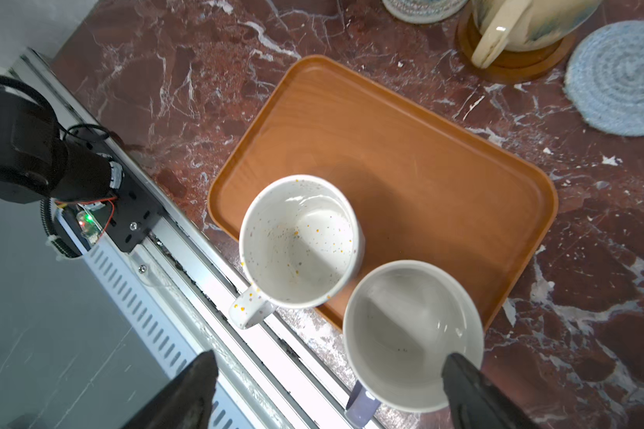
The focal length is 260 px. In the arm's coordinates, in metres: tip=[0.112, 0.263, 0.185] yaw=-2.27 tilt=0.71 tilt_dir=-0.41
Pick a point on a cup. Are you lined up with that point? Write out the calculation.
Cup: pixel (412, 320)
Spot straight below the gripper: (355, 320)
Error right in the picture ≈ 0.044 m
Error up in the picture ≈ -0.010 m
Picture right, in the arm's axes = (cos(yaw), sin(yaw)) = (cos(-2.27), sin(-2.27)) = (-0.644, -0.765)
Picture up, in the arm's axes = (-sin(yaw), cos(yaw)) = (0.765, -0.644)
Move = error right × picture right + error up × picture up = 0.044 × (-0.644, -0.765) + (-0.010) × (0.765, -0.644) = (-0.036, -0.027) m
New position = tip + move = (0.112, 0.263) + (-0.036, -0.027) = (0.076, 0.236) m
Length of the move = √((-0.036)² + (-0.027)²) = 0.045 m
Lined up (within 0.02 m)? 0.045 ≥ 0.02, so no
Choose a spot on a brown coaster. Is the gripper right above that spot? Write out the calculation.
Brown coaster: pixel (516, 67)
Spot straight below the gripper: (355, 320)
Error right in the picture ≈ 0.159 m
Error up in the picture ≈ 0.219 m
Picture right, in the arm's axes = (cos(yaw), sin(yaw)) = (cos(-2.27), sin(-2.27)) = (-0.644, -0.765)
Picture up, in the arm's axes = (-sin(yaw), cos(yaw)) = (0.765, -0.644)
Move = error right × picture right + error up × picture up = 0.159 × (-0.644, -0.765) + 0.219 × (0.765, -0.644) = (0.065, -0.263) m
New position = tip + move = (0.112, 0.263) + (0.065, -0.263) = (0.177, 0.000) m
Length of the move = √(0.065² + (-0.263)²) = 0.271 m
Lined up (within 0.02 m)? 0.271 ≥ 0.02, so no
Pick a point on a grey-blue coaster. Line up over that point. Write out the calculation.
Grey-blue coaster: pixel (635, 80)
Spot straight below the gripper: (355, 320)
Error right in the picture ≈ 0.255 m
Error up in the picture ≈ 0.192 m
Picture right, in the arm's axes = (cos(yaw), sin(yaw)) = (cos(-2.27), sin(-2.27)) = (-0.644, -0.765)
Picture up, in the arm's axes = (-sin(yaw), cos(yaw)) = (0.765, -0.644)
Move = error right × picture right + error up × picture up = 0.255 × (-0.644, -0.765) + 0.192 × (0.765, -0.644) = (-0.017, -0.319) m
New position = tip + move = (0.112, 0.263) + (-0.017, -0.319) = (0.095, -0.056) m
Length of the move = √((-0.017)² + (-0.319)²) = 0.319 m
Lined up before the move (within 0.02 m)? 0.319 ≥ 0.02, so no
